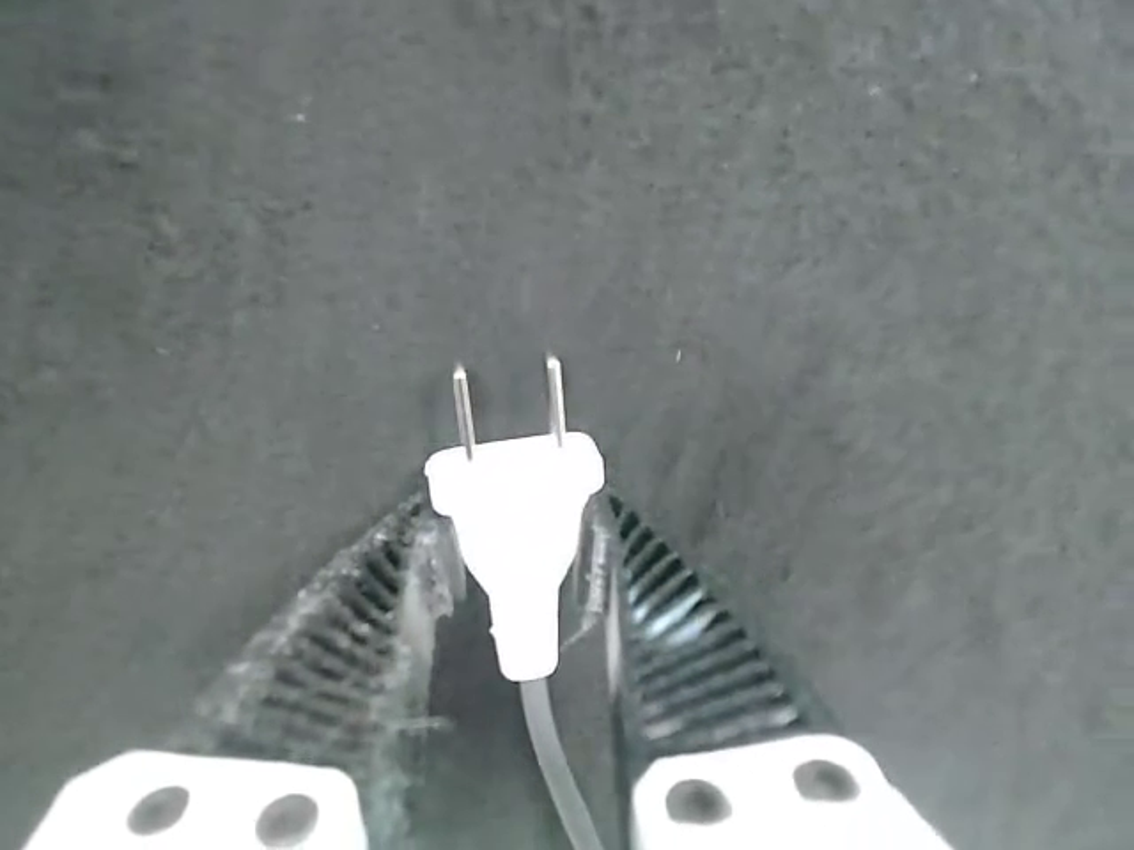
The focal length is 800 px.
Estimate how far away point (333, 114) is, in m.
0.10
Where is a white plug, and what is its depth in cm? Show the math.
Pixel: (514, 496)
Edges: (458, 539), (602, 480)
Size in pixels = sqrt((602 - 458)^2 + (539 - 480)^2) = 156 px
Real size ≈ 2.3 cm
Depth = focal length * real size / size in pixels = 800 * 2.3 / 156 = 11.8 cm
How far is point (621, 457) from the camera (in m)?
0.12
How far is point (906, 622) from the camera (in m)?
0.15
